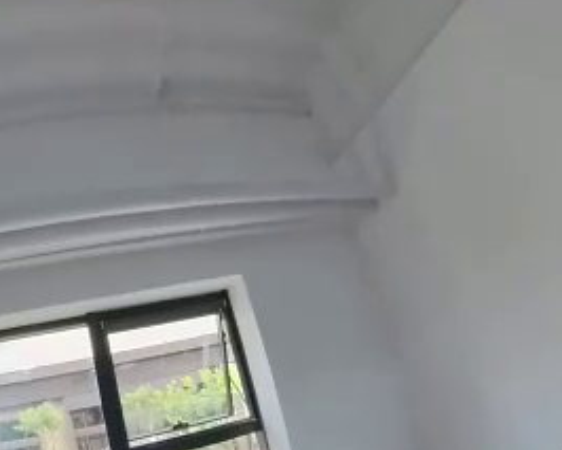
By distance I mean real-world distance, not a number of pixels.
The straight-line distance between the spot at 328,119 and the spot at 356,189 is 0.78 m.
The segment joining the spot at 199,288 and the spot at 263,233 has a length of 0.52 m.
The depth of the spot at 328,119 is 2.71 m.
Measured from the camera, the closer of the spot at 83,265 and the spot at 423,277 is the spot at 83,265.
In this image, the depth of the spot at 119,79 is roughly 1.94 m.
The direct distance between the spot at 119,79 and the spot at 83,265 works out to 1.30 m.
